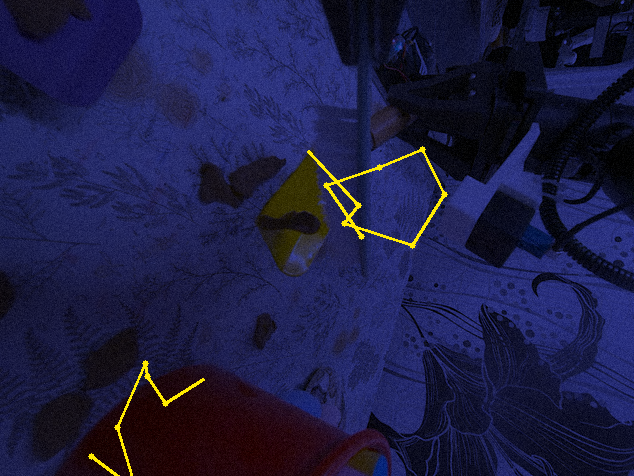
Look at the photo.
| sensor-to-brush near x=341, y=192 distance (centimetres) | 11.7 |
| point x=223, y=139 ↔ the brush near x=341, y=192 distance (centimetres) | 20.1 |
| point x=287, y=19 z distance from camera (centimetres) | 30.4 |
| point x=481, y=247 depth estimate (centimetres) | 17.6 |
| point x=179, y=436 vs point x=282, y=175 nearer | point x=179, y=436 |
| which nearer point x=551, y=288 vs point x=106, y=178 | point x=106, y=178 |
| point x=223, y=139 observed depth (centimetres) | 28.5 |
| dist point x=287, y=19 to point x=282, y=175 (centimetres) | 14.3 |
